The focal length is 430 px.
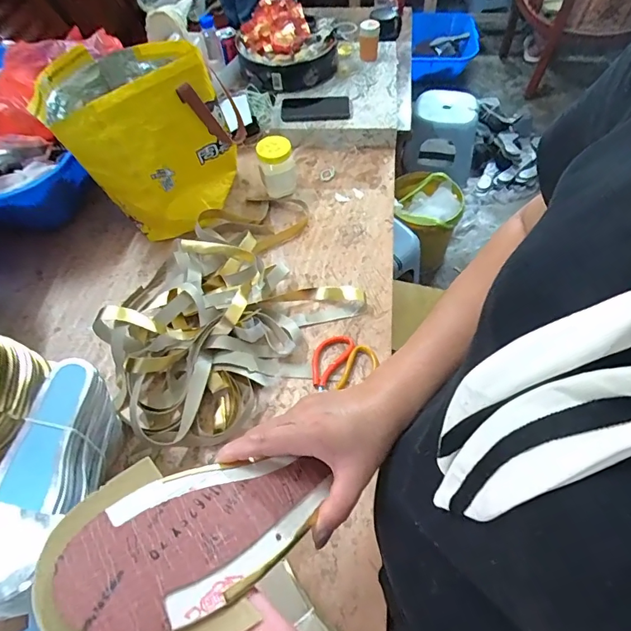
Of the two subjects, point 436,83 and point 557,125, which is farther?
point 436,83

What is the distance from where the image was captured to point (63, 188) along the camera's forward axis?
0.850 metres

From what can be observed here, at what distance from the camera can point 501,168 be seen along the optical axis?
78.08 inches

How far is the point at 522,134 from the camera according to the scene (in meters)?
2.029

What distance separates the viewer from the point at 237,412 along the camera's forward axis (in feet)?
2.266

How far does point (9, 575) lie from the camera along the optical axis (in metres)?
0.448

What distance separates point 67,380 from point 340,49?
1025mm

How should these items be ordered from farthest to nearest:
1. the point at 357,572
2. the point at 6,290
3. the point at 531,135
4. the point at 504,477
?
the point at 531,135 → the point at 6,290 → the point at 357,572 → the point at 504,477

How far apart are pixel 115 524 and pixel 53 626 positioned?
0.182ft

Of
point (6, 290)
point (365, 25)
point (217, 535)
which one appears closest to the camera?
point (217, 535)

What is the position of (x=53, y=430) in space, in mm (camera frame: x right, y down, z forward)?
(-322, 141, 532)

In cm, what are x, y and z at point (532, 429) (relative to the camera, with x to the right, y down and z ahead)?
(8.3, 4.4, 16.6)

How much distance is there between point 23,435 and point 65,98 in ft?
2.049

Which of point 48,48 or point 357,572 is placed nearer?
point 357,572

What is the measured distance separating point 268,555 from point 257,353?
47.6 centimetres

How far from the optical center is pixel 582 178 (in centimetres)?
20.2

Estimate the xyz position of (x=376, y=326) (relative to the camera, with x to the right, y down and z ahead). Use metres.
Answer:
(0.107, 0.020, 0.762)

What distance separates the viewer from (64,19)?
1726mm

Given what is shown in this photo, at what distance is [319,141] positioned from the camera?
1.028 meters

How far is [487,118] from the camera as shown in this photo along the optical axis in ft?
6.648

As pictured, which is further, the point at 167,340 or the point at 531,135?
the point at 531,135

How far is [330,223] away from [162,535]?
2.420 feet

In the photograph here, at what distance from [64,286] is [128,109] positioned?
0.371 meters
